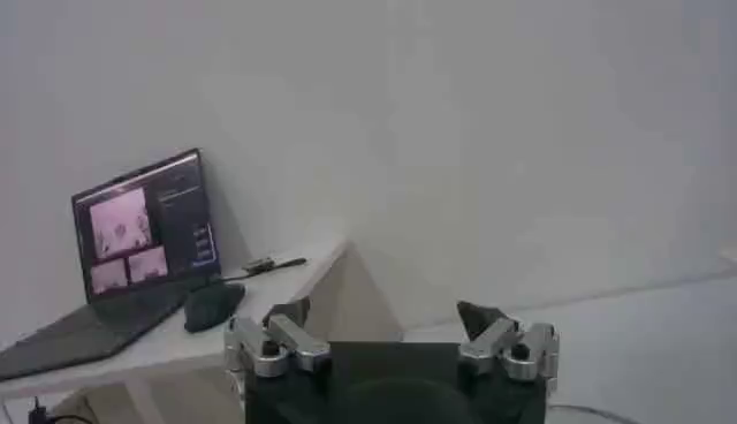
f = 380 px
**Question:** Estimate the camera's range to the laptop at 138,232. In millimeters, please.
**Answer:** Somewhere near 801 mm.

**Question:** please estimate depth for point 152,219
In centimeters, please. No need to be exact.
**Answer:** Maybe 79 cm.

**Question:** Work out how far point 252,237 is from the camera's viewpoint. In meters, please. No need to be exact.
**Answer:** Somewhere near 0.78 m.

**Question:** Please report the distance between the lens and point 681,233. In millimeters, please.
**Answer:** The depth is 570 mm.

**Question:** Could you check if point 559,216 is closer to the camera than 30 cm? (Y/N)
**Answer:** N

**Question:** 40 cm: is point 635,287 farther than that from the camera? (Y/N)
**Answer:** Y

